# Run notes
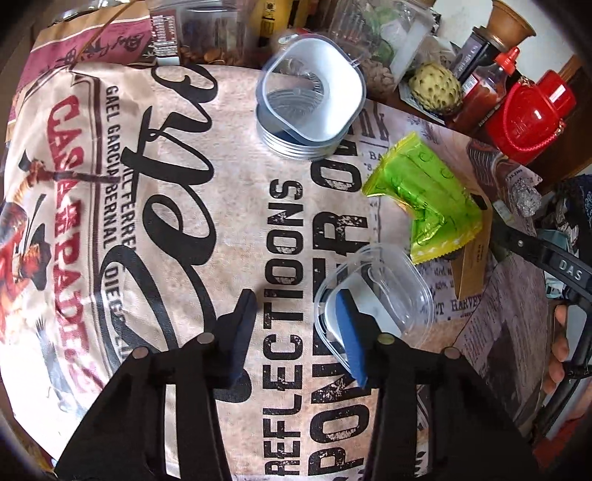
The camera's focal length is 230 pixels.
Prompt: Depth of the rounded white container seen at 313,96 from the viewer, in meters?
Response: The rounded white container seen at 313,96 appears at a camera distance of 0.153m.

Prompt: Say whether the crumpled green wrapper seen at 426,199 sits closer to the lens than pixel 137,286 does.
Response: No.

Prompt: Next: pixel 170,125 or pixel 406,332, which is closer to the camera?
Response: When pixel 170,125 and pixel 406,332 are compared by distance to the camera, the closer is pixel 406,332.

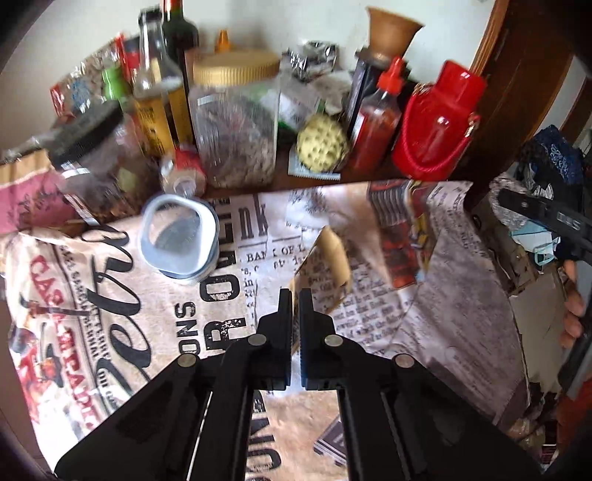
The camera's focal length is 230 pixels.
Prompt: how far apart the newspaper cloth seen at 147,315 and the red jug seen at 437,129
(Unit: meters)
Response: The real-world distance between the newspaper cloth seen at 147,315 and the red jug seen at 437,129 is approximately 0.387m.

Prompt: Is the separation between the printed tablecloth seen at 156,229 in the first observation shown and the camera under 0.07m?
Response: No.

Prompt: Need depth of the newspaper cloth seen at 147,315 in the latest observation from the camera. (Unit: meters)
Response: Looking through the camera, the newspaper cloth seen at 147,315 in the latest observation is about 0.181m away.

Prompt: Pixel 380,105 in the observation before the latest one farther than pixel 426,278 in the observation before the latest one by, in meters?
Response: Along the optical axis, pixel 380,105 in the observation before the latest one lies beyond pixel 426,278 in the observation before the latest one by 0.056m.

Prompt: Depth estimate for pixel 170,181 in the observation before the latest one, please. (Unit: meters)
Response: The z-distance from the camera to pixel 170,181 in the observation before the latest one is 0.137m.

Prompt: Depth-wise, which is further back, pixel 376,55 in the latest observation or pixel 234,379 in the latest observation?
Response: Of the pair pixel 376,55 in the latest observation and pixel 234,379 in the latest observation, the one farther out is pixel 376,55 in the latest observation.

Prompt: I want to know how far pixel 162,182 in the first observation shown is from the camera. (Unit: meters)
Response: From the lens, pixel 162,182 in the first observation shown is about 0.136m away.

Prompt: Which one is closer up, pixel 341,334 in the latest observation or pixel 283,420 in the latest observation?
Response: In the comparison between pixel 341,334 in the latest observation and pixel 283,420 in the latest observation, the closer to the camera is pixel 283,420 in the latest observation.

